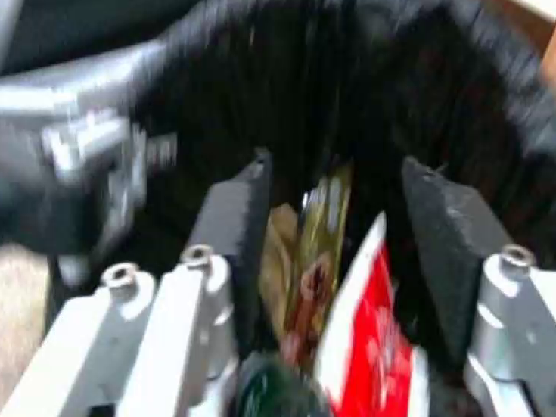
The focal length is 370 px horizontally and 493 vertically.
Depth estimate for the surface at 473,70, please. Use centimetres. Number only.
19

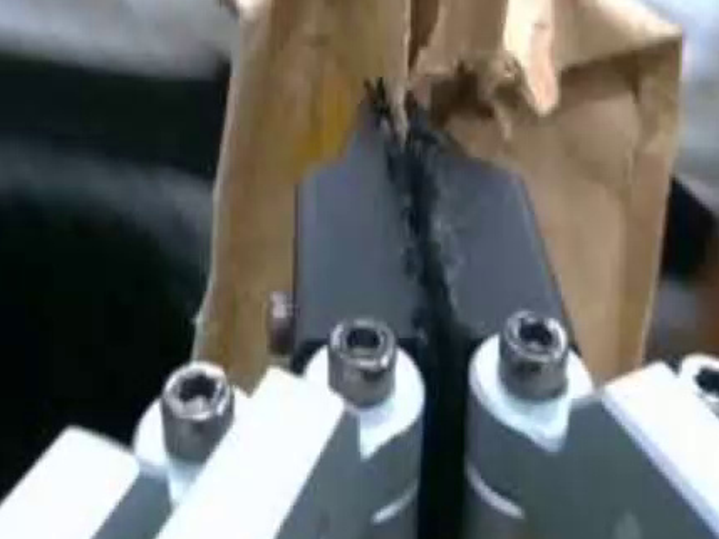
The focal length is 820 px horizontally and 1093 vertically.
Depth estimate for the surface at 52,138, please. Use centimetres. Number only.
75

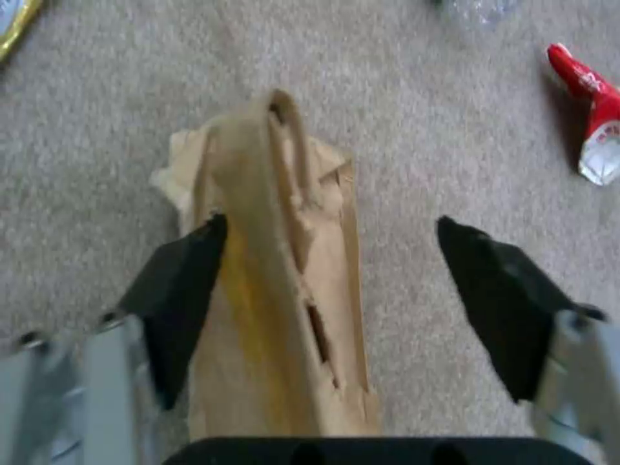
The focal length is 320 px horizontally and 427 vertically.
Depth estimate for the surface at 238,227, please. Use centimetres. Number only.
12

